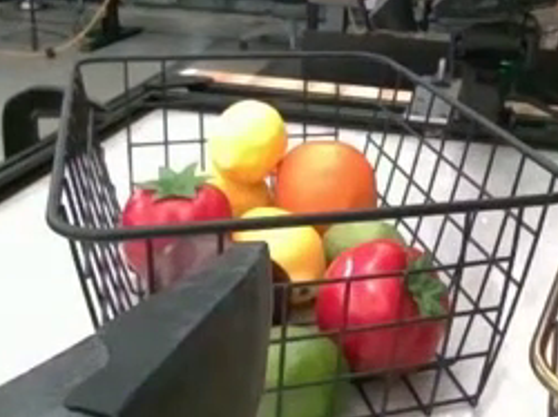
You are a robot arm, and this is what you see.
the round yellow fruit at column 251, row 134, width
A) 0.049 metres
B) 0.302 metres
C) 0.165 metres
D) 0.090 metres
A

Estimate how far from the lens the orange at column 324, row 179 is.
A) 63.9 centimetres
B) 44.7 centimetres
B

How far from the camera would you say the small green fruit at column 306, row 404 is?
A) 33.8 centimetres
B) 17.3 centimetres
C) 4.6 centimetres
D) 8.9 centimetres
A

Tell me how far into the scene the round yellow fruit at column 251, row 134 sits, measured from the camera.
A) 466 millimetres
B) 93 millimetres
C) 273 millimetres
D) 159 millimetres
A

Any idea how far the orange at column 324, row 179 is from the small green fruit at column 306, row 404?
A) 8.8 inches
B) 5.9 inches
B

